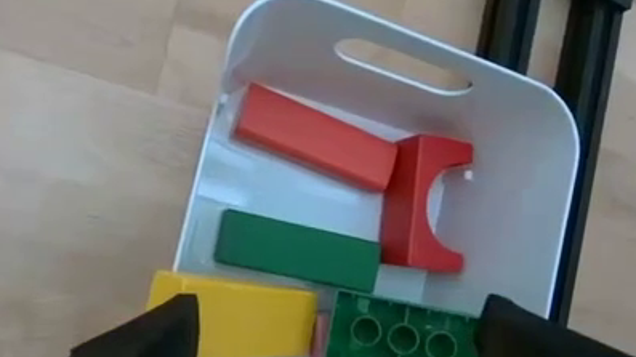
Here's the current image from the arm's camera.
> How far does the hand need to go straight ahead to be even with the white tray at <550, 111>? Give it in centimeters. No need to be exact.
about 11 centimeters
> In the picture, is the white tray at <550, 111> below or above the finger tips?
above
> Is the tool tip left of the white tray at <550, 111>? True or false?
true
